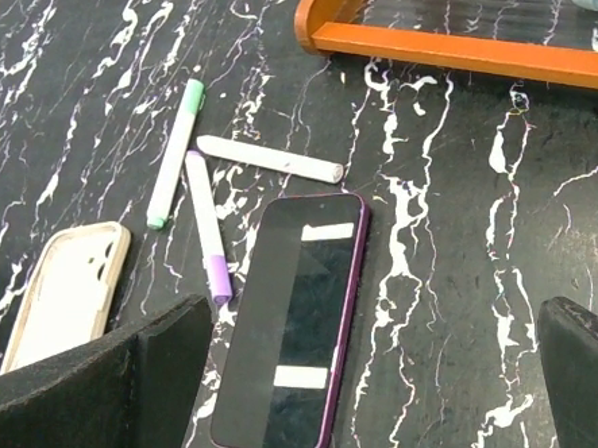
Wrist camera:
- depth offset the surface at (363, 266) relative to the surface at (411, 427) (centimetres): 5.3
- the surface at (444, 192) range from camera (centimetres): 31.7
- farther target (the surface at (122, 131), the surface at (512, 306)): surface at (122, 131)
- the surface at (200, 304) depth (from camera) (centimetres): 15.2
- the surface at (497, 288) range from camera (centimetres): 27.7
